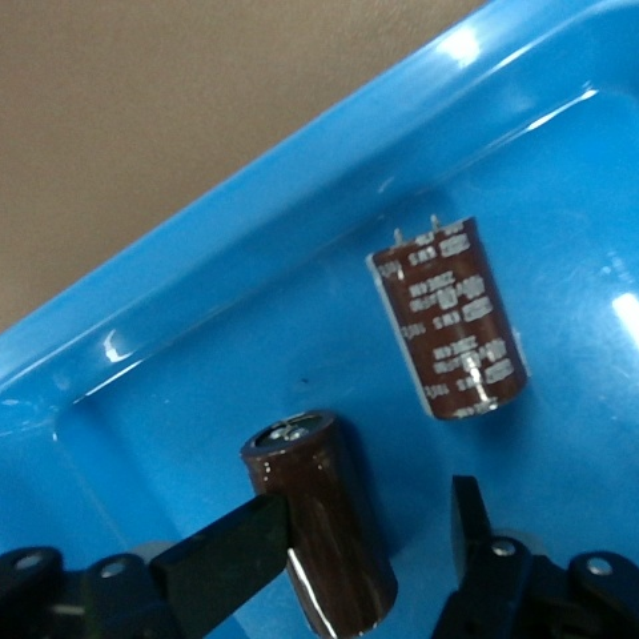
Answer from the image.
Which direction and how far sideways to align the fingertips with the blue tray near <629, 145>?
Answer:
About 7.1 centimetres to the right, I think.
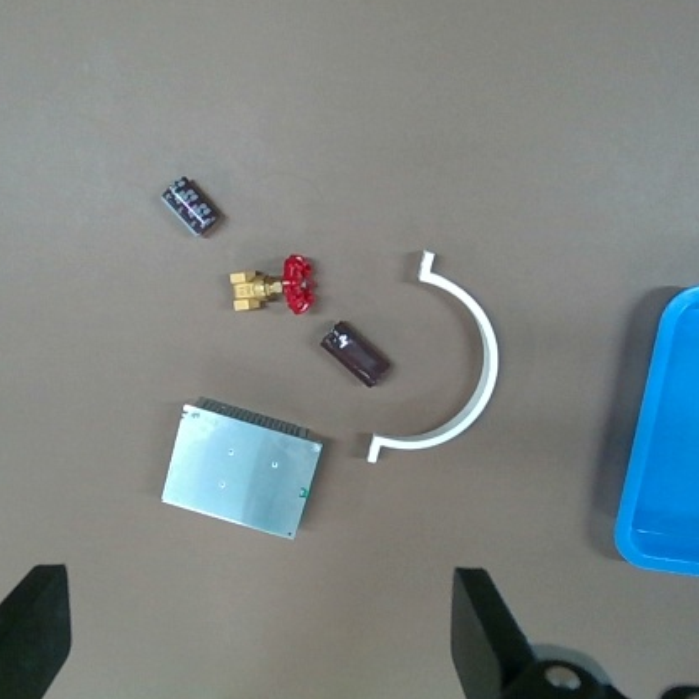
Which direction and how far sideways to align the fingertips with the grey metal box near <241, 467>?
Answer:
About 4.5 centimetres to the left, I think.
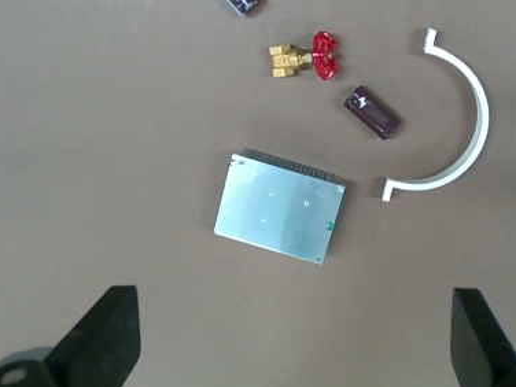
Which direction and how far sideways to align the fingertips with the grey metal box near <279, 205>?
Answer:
About 4.5 centimetres to the left, I think.
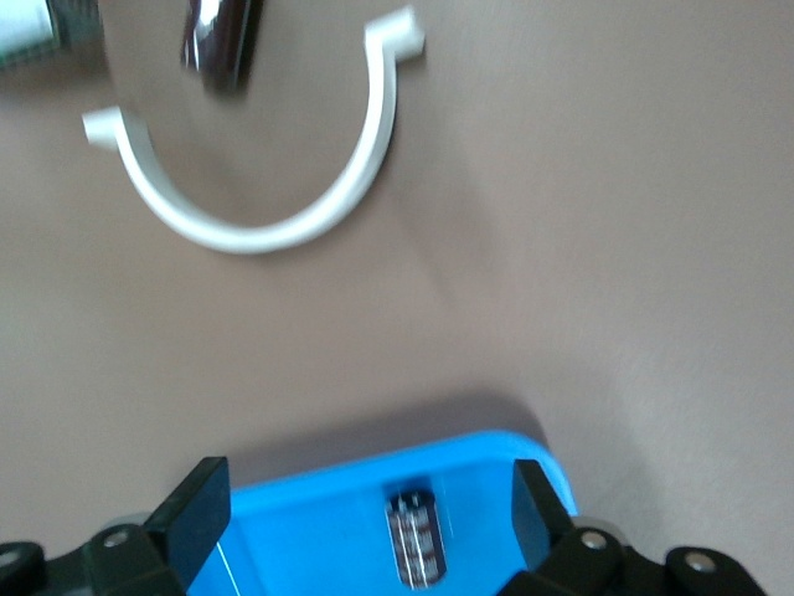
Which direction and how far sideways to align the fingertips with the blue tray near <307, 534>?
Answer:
About 5.1 centimetres to the left, I think.
